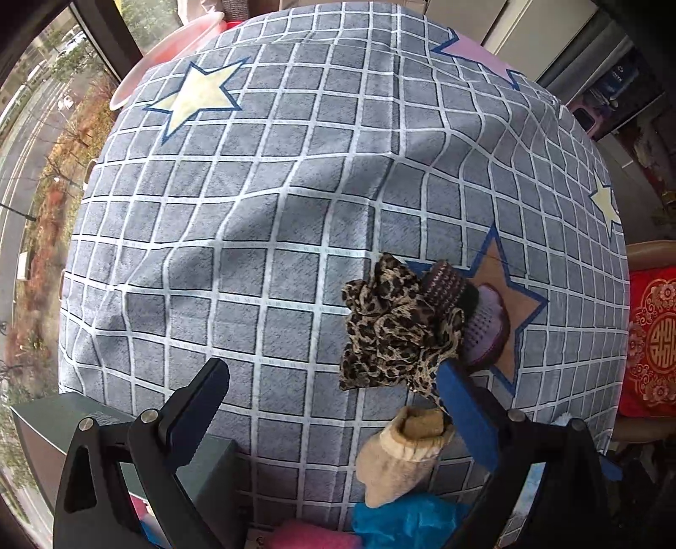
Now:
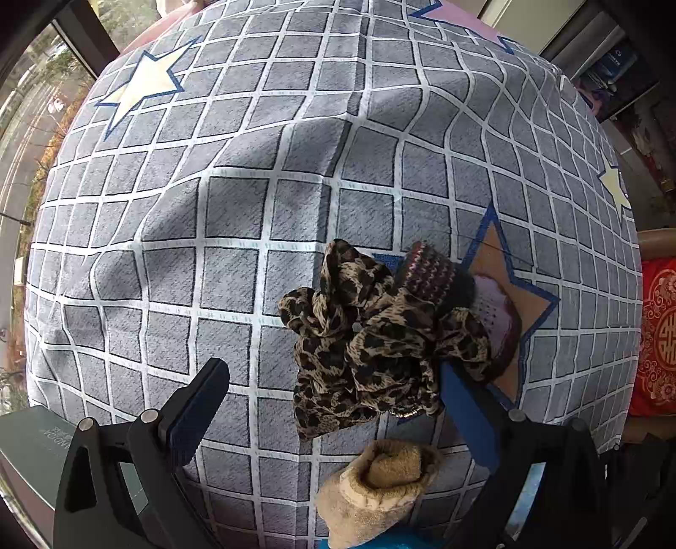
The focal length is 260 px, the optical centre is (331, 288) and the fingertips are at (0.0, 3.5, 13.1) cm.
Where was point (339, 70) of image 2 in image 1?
[378, 108]
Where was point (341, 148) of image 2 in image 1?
[384, 178]
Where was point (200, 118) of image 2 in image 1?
[262, 138]
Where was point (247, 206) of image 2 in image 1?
[312, 219]
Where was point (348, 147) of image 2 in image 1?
[389, 178]
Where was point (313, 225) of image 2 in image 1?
[362, 237]
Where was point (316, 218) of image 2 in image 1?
[365, 231]
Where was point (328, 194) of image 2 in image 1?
[373, 214]
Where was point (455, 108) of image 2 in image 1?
[469, 146]
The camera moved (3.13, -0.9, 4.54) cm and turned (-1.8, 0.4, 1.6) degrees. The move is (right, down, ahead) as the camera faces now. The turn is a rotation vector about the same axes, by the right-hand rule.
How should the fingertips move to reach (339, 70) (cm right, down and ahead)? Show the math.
Match in image 1: (378, 108)
Lens distortion: too large to triangulate
Depth ≈ 14.2 cm
Right of the camera ≈ 0.5 cm
Down from the camera ≈ -16.2 cm
From the fingertips = (right, down, depth) − fingertips = (0.5, -16.2, 14.2) − (0.0, 3.5, 13.1) = (0.5, -19.7, 1.1) cm
Is that point where the fingertips would close? no
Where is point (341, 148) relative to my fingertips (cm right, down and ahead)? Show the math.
Match in image 1: (384, 178)
Lens distortion: too large to triangulate
Depth ≈ 13.6 cm
Right of the camera ≈ 0.6 cm
Down from the camera ≈ -8.2 cm
From the fingertips = (right, down, depth) − fingertips = (0.6, -8.2, 13.6) − (0.0, 3.5, 13.1) = (0.6, -11.7, 0.5) cm
Is that point where the fingertips would close? no
